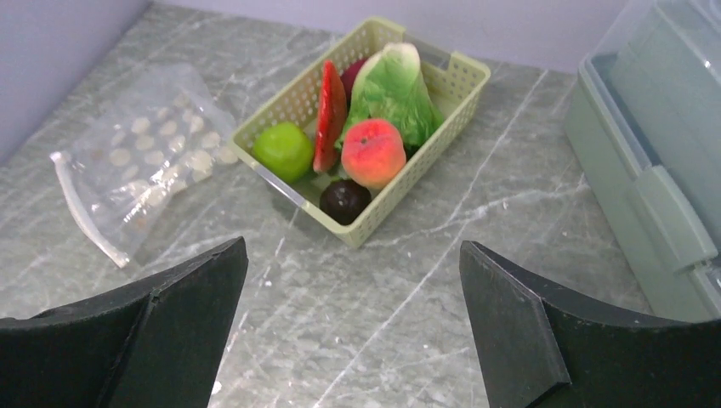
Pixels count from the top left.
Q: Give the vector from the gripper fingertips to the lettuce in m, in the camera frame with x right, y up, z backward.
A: (0.032, 0.149, -0.302)
